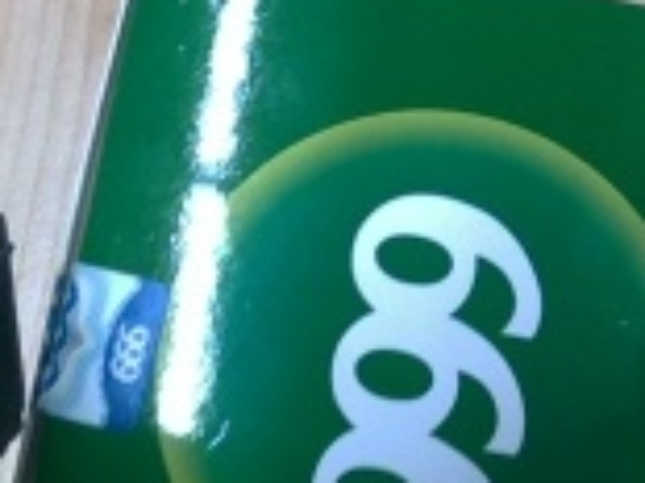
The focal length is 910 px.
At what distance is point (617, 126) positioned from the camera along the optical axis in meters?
0.08

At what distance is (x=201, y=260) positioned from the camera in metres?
0.09

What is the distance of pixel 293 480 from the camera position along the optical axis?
89 mm

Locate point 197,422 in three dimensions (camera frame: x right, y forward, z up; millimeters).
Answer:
(-12, 89, -18)

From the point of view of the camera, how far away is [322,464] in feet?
0.29

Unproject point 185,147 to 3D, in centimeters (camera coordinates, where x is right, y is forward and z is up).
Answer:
(-1.3, 8.7, 0.9)

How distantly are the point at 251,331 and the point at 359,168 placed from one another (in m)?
0.02

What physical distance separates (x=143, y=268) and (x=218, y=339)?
10mm

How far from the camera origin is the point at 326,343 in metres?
0.09

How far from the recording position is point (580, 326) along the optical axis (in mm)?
91

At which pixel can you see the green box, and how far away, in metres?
(418, 405), 0.090 metres

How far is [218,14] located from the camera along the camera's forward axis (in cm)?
8.1

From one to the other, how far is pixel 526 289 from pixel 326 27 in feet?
0.11

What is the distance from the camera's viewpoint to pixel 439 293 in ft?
0.30
